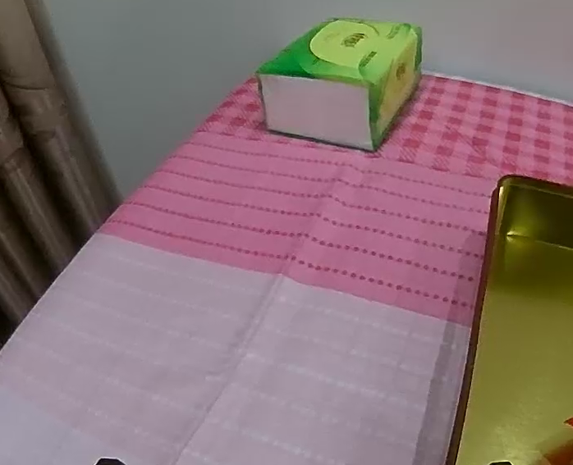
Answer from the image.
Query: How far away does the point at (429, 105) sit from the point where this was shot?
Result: 17.0 inches.
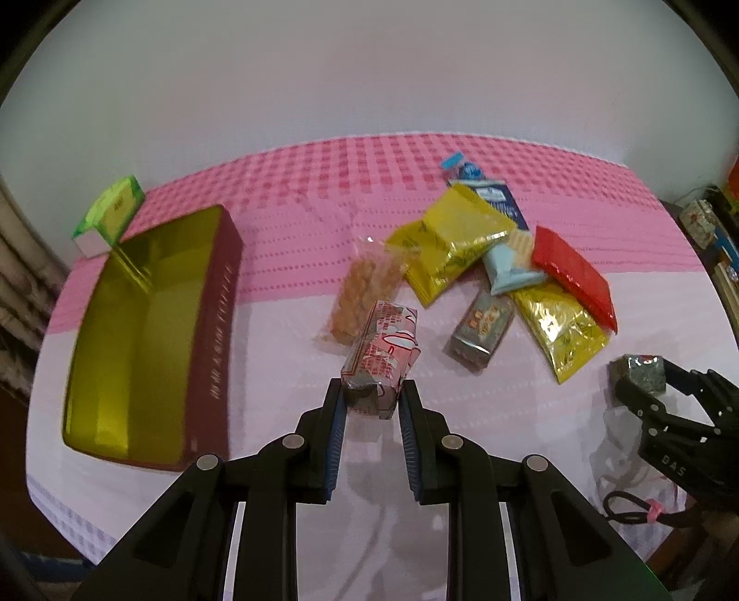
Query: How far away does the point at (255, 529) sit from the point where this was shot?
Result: 1.7 inches.
